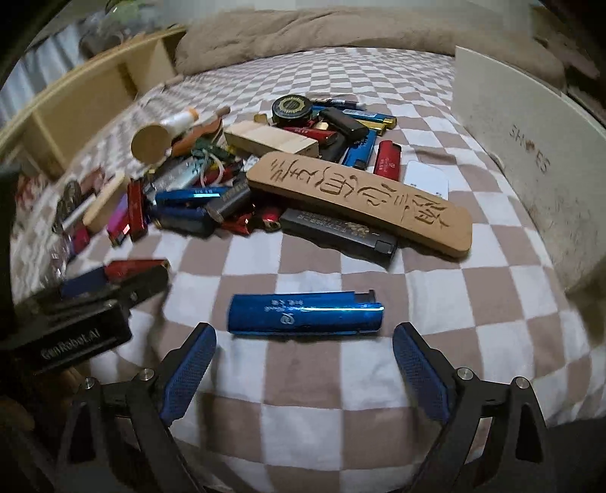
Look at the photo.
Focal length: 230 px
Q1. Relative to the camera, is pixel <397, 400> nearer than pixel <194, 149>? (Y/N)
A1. Y

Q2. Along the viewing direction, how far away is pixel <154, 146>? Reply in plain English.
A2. Estimated at 267 mm.

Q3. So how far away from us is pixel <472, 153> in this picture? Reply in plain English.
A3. 183 mm.

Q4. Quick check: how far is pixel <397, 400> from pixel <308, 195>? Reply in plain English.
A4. Best guess: 130 mm.

